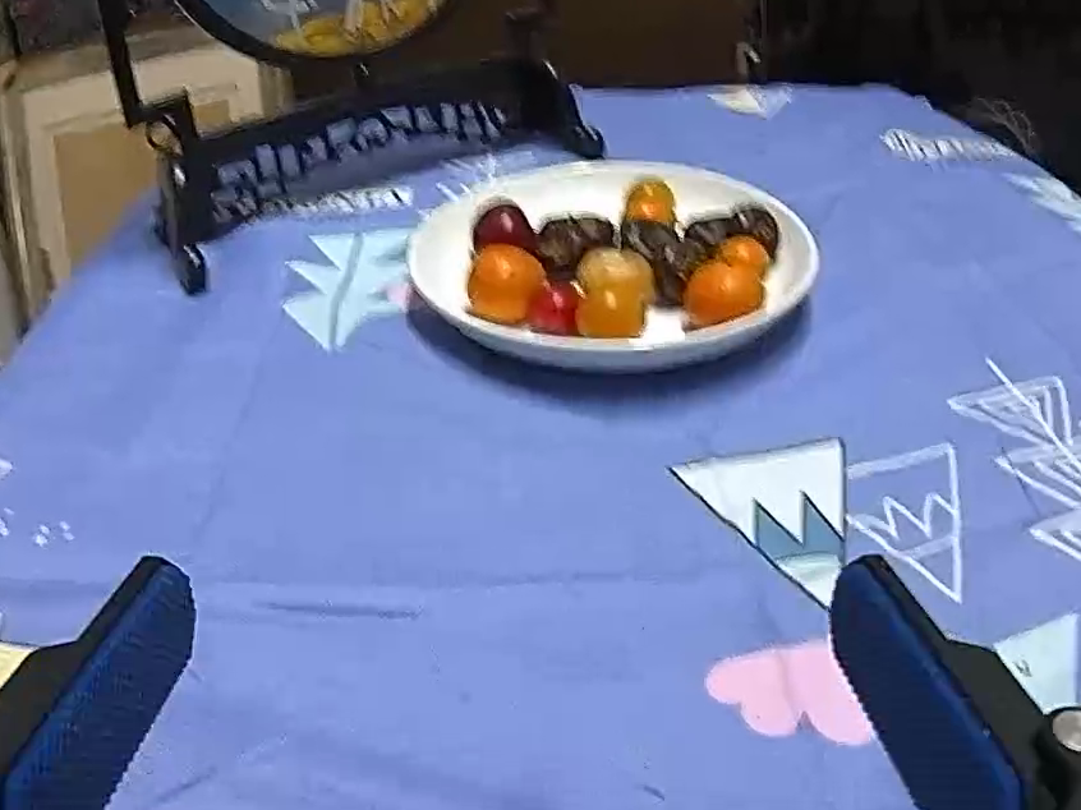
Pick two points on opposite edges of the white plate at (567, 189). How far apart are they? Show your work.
Real span ≈ 25.5 cm
Edge pixels: (409, 266), (818, 266)
Span in the image = 818 - 409 = 409 px
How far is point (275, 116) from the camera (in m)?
0.614
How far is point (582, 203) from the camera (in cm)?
58.7
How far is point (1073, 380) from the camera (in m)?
0.384
